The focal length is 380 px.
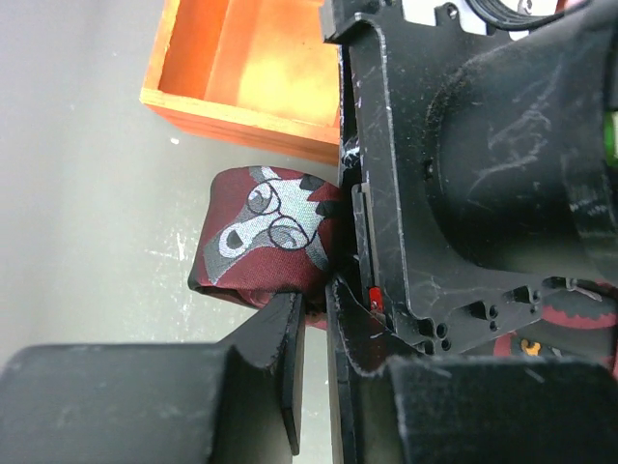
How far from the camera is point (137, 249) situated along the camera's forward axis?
8.45 inches

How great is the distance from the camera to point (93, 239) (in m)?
0.217

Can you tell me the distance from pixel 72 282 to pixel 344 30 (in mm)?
212

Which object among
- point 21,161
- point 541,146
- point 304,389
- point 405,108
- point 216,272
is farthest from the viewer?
point 21,161

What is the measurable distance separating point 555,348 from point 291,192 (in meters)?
0.154

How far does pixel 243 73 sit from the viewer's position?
20.9 centimetres

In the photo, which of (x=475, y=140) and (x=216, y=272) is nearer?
(x=475, y=140)

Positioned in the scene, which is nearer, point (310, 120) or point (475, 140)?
point (475, 140)

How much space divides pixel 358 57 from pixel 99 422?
8.7cm

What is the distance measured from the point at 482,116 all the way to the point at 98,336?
22.7 centimetres

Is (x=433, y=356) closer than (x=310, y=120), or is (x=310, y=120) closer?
(x=433, y=356)

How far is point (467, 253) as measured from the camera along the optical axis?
0.298 ft

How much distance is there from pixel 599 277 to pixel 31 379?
0.087 metres

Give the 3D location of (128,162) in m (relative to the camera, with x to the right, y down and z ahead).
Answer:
(-0.107, -0.040, 0.217)

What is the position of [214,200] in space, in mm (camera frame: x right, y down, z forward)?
(-35, -11, 135)

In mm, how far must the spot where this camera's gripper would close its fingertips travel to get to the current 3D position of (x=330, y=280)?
23

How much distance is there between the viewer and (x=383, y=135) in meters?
0.086

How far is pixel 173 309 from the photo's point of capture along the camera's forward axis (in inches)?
8.32

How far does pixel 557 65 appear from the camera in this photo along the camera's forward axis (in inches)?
2.50

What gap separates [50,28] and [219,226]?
0.201 metres

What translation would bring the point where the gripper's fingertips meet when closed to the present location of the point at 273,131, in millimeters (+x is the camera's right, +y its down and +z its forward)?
(-18, -63, 14)

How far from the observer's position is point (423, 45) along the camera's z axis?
8.7 cm

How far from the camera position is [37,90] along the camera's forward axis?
0.736 feet

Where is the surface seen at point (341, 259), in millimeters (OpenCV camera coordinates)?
(9, 9, 130)

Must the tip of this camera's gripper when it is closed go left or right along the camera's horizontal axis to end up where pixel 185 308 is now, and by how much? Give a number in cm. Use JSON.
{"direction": "left", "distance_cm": 7.3}

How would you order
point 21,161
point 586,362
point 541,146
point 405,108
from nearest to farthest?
point 586,362, point 541,146, point 405,108, point 21,161

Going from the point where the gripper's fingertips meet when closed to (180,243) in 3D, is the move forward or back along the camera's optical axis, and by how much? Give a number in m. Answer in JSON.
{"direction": "forward", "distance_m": 0.063}
